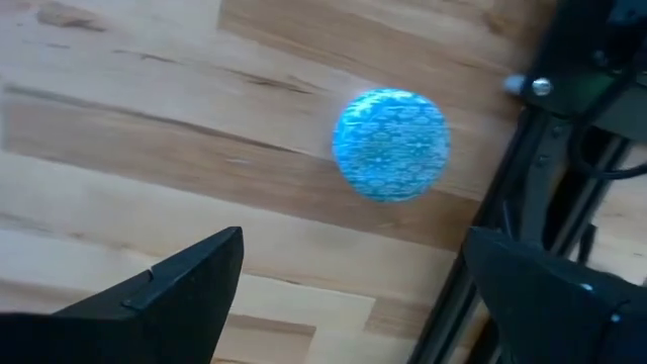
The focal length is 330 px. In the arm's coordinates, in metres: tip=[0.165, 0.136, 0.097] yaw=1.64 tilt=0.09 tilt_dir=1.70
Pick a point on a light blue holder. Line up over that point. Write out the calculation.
Light blue holder: pixel (391, 131)
Going straight down, the gripper lands at: (329, 151)
Gap right in the picture: about 0.029 m
Gap up in the picture: about 0.021 m
Picture right, in the arm's axes = (cos(yaw), sin(yaw)) = (cos(1.64), sin(1.64)) = (-0.069, 0.998)
Picture up, in the arm's axes = (-sin(yaw), cos(yaw)) = (-0.998, -0.069)
Move = gap right * picture right + gap up * picture up = 0.029 * (-0.069, 0.998) + 0.021 * (-0.998, -0.069) = (-0.023, 0.027) m
Target = tip + move = (0.165, 0.136) + (-0.023, 0.027) = (0.142, 0.163) m
Distance to move = sqrt((-0.023)^2 + 0.027^2) = 0.035 m
Lined up to begin with (within 0.02 m)? 0.035 >= 0.02, so no
